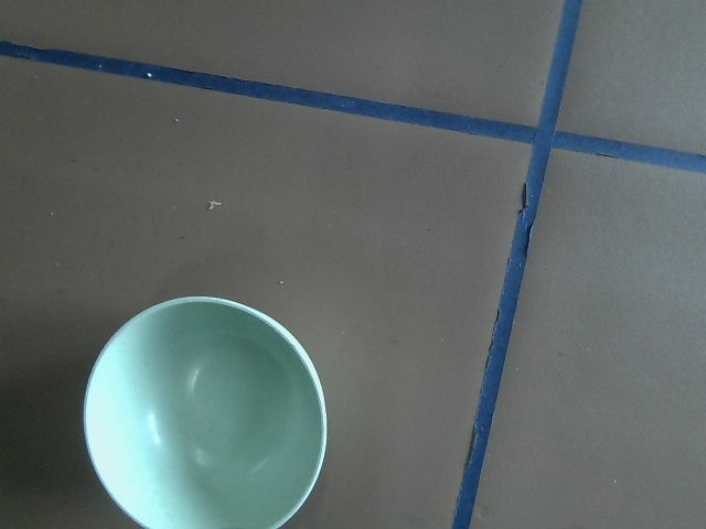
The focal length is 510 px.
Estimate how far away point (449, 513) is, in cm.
30.9
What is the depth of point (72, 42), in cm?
33.3
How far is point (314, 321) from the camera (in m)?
0.32
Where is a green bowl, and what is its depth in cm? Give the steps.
Location: (204, 410)
Endpoints: (84, 412), (324, 412)
Size in pixels = 324 − 84 = 240 px
Physical size ≈ 13.3 cm
Depth = focal length × physical size ÷ size in pixels = 510 × 13.3 ÷ 240 = 28.3 cm
